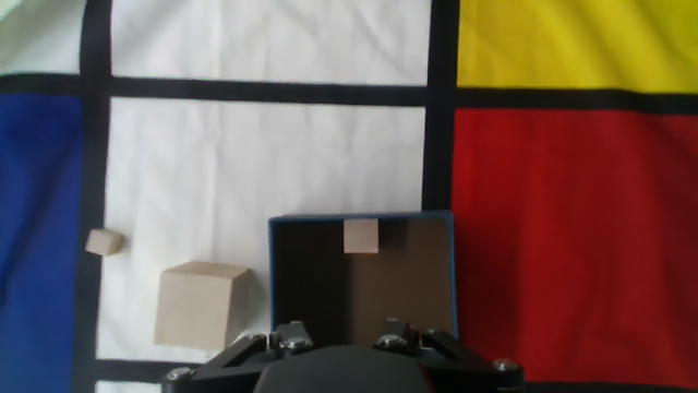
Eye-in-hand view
Guess how far the larger pale beige cube at <202, 298> is from the lens.
[A] 1721 millimetres [B] 400 millimetres [C] 193 millimetres [D] 830 millimetres
[B]
The tiny tan block at <360, 228> width? Roughly is fine.
29 millimetres
How broad is the larger pale beige cube at <202, 298>?
[A] 73 millimetres [B] 114 millimetres
[A]
